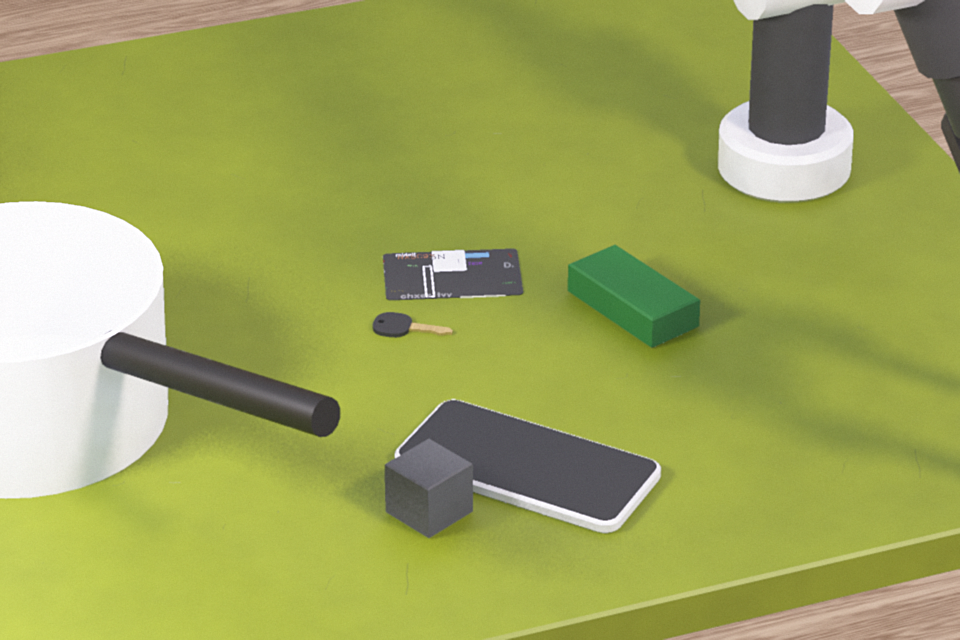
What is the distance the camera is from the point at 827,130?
202.3 centimetres

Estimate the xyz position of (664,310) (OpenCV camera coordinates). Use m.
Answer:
(0.112, -0.006, 1.868)

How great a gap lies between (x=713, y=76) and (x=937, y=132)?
1.675 metres

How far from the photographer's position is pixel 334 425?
1.621 meters

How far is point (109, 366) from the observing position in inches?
67.59

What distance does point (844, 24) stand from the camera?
401.8cm

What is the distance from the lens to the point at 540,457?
176.5 cm

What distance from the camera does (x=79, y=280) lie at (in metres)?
1.856

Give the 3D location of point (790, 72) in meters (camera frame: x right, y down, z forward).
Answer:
(0.200, -0.159, 1.977)

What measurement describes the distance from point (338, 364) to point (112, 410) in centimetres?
17.1

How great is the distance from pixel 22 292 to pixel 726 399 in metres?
0.430

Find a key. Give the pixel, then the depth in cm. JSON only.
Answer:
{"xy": [403, 326], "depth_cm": 188.9}

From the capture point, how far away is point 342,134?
2.091 meters

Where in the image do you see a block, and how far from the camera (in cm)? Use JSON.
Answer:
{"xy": [633, 295], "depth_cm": 188.2}

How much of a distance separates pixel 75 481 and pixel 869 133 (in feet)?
2.091

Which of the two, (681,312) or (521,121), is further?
(521,121)

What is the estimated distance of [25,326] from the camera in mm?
1877

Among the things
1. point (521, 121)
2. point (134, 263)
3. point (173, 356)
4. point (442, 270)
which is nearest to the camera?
point (173, 356)

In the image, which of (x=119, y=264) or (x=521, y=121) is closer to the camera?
(x=119, y=264)
